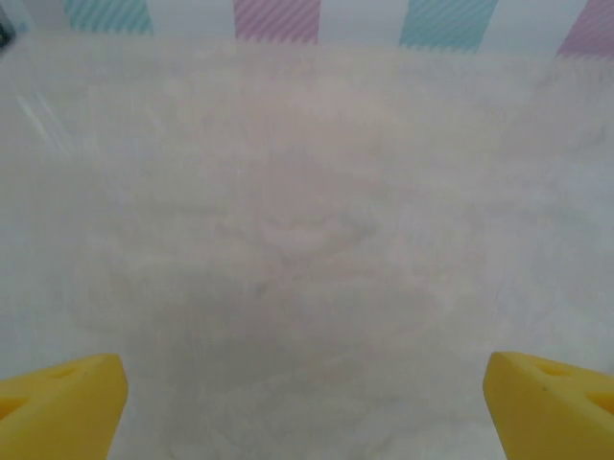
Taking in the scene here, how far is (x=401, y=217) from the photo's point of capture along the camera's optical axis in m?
0.251

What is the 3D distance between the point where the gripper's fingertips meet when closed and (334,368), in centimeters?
10.3

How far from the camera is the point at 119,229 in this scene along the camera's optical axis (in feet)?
0.766

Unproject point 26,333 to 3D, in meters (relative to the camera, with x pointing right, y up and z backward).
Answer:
(-0.142, -0.052, -0.192)

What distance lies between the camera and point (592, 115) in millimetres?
333

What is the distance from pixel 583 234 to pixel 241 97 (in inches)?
10.95

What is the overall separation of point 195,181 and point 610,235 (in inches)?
11.20

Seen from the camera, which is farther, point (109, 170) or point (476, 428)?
point (109, 170)

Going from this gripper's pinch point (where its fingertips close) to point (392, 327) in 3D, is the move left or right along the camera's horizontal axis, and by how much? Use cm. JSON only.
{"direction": "right", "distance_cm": 4.9}

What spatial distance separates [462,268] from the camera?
229mm

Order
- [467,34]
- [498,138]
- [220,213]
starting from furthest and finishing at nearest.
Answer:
[467,34]
[498,138]
[220,213]

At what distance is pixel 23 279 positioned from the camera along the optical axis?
21.0 cm

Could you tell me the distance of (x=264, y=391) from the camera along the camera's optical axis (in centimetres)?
18.1

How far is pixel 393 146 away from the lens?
0.964 ft

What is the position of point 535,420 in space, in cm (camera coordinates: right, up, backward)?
(4.7, -3.8, -7.5)

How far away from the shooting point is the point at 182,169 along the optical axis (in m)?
0.268

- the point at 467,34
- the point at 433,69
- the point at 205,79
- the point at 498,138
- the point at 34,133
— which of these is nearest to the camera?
the point at 34,133

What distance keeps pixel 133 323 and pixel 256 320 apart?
6.5 centimetres

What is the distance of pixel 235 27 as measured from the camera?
1.289ft

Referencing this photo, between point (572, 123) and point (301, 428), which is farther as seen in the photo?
point (572, 123)

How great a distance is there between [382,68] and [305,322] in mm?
272

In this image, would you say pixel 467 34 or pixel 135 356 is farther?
pixel 467 34

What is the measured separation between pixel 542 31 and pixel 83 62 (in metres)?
0.459

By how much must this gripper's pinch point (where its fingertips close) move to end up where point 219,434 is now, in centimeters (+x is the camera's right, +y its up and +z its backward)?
(-3.8, -5.7, -7.6)

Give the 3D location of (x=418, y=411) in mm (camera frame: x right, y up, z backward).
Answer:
(56, -86, -179)

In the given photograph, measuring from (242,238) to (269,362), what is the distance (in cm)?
7.9

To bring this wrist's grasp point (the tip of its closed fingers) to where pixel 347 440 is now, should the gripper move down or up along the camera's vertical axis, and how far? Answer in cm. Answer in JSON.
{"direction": "down", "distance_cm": 6.0}
